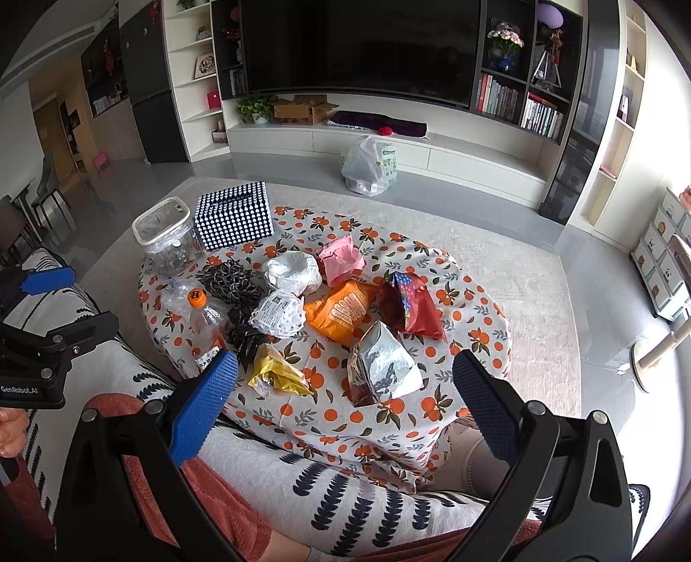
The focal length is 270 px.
What depth would a depth sensor at the camera report for the orange-print cloth at 475,311? [m]
The orange-print cloth at 475,311 sits about 0.505 m away.

The yellow wrapper at 279,374: less than 0.56 m from camera? Yes or no?
yes

The silver foil bag at 382,368 is less than 0.2 m from camera, true? Yes or no?
no

Estimate how far from the lens the dotted tissue box at 233,214 is. [m]
The camera is 0.582 m from the dotted tissue box at 233,214.

